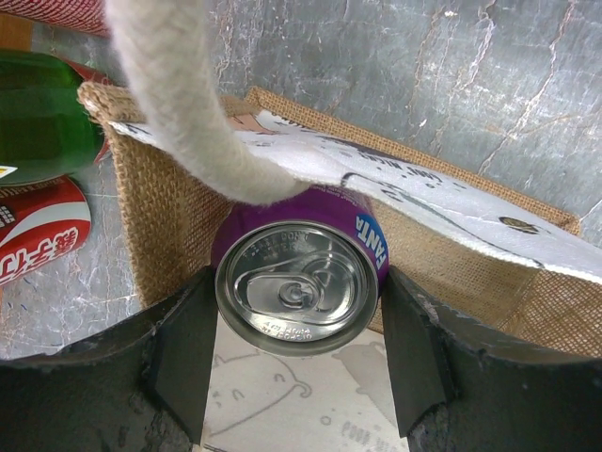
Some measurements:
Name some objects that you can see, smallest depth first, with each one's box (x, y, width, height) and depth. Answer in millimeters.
1. burlap tote bag: [80, 83, 522, 274], 123 mm
2. green bottle: [0, 49, 108, 137], 177 mm
3. red coca-cola can: [0, 176, 91, 110], 223 mm

